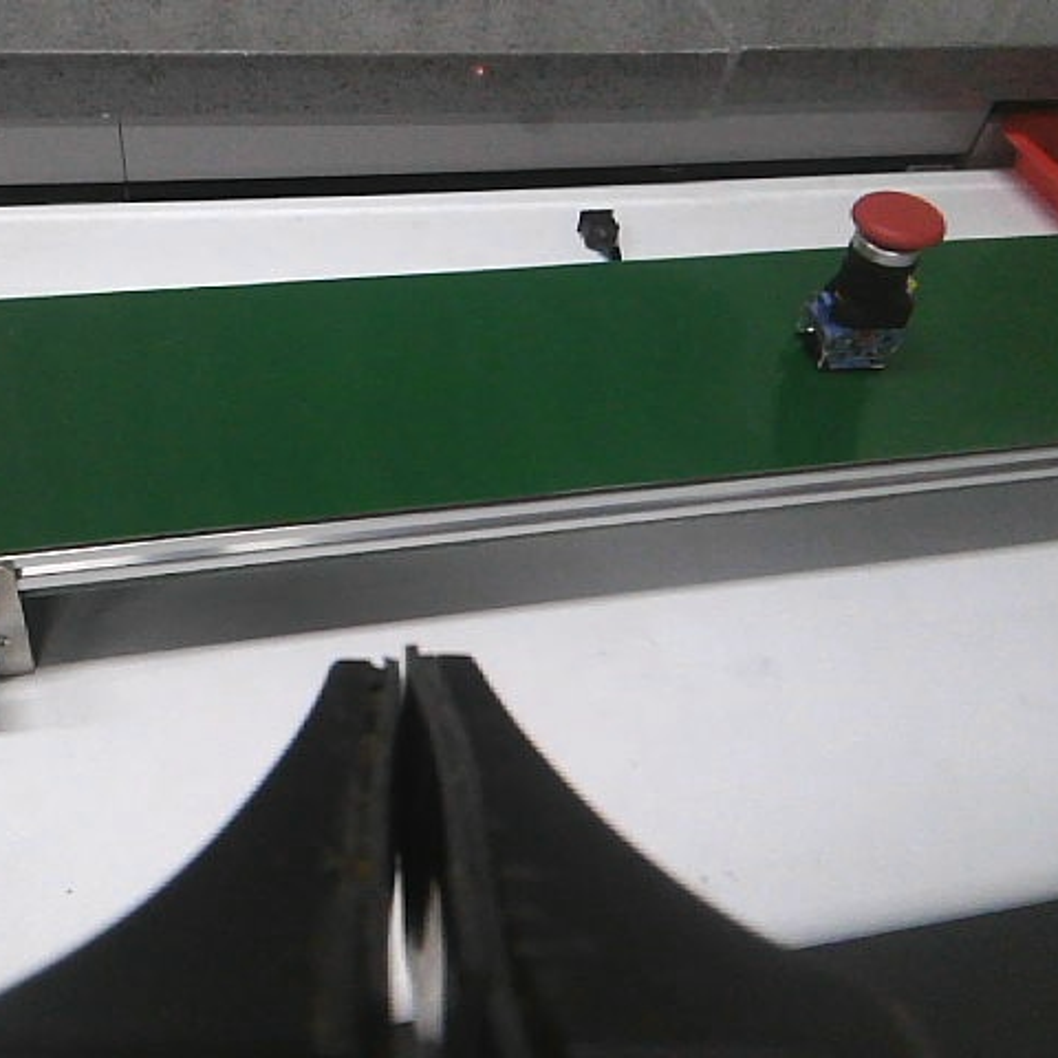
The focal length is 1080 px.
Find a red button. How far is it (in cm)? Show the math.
Location: (902, 221)
Endpoints: (856, 222), (944, 222)
Size in pixels = 944 - 856 = 88 px
Physical size ≈ 3.6 cm
Depth = focal length * physical size / size in pixels = 1080 * 3.6 / 88 = 44.2 cm
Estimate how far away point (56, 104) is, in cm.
60.8
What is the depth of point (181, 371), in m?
0.461
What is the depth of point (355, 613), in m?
0.466
